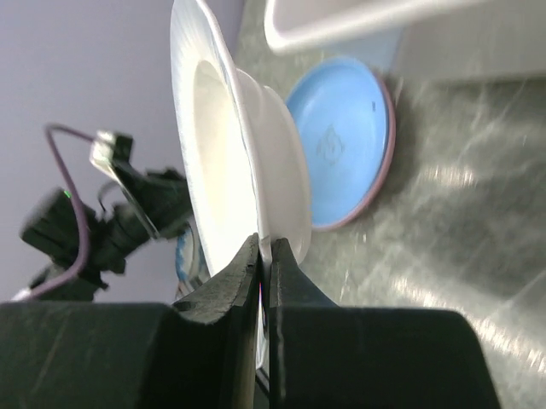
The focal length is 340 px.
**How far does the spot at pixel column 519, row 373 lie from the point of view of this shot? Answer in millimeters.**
238 mm.

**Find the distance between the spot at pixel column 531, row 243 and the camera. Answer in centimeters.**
24.2 cm.

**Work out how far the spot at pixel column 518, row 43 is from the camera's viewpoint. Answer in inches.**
6.7 in.

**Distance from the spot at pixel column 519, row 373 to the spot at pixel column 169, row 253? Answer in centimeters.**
74.6 cm.

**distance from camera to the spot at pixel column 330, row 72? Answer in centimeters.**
41.3 cm.

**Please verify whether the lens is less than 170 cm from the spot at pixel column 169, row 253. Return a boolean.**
True

